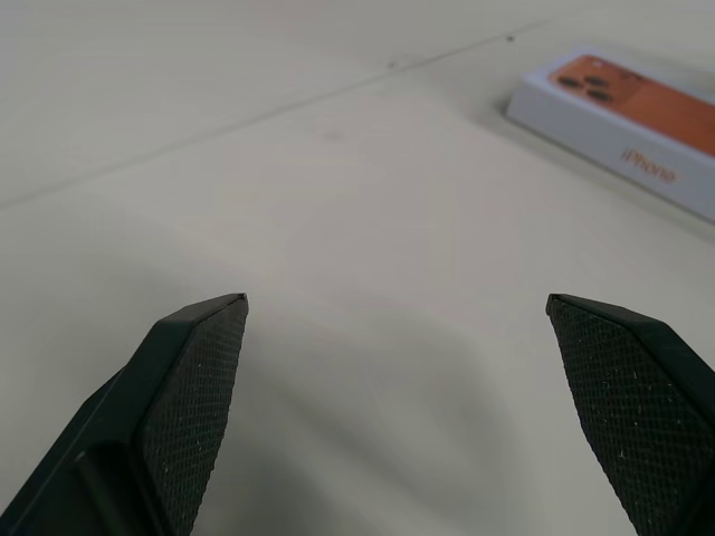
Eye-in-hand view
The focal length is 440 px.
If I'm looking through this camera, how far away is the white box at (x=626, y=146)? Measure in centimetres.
25.2 cm
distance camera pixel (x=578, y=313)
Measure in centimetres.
8.9 cm
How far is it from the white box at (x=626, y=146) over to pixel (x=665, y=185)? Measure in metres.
0.031 m
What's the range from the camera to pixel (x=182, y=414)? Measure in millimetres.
67 mm
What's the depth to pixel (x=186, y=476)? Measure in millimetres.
68 mm
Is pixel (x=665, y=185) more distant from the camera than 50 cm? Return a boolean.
false
